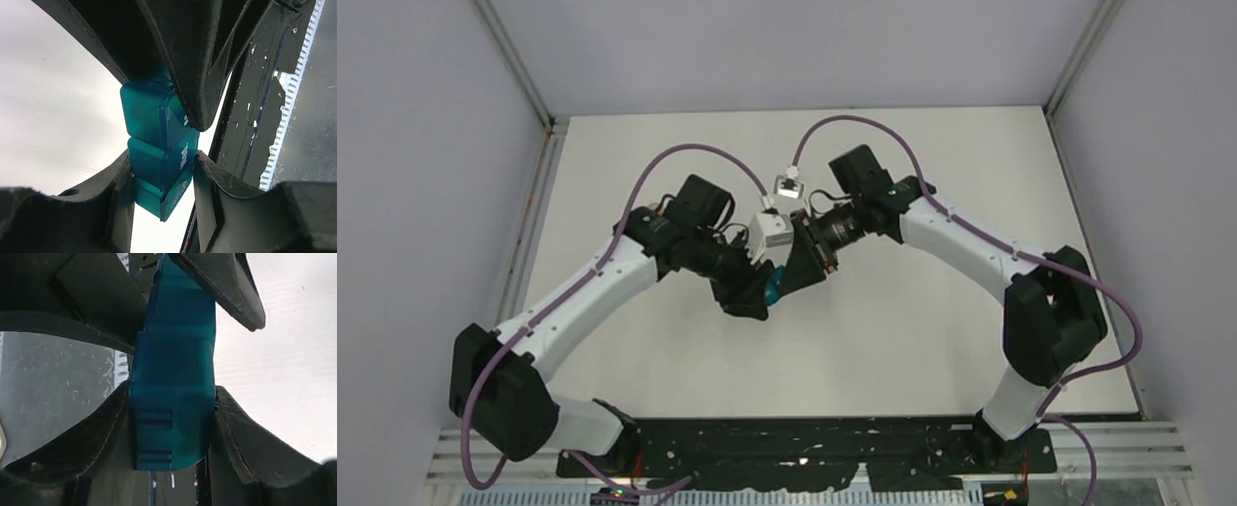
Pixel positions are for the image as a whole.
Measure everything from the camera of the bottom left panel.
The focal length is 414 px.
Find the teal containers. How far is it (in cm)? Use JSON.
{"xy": [176, 360], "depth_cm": 12.1}
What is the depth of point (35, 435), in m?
0.600
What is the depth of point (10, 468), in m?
0.074
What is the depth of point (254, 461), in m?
0.079
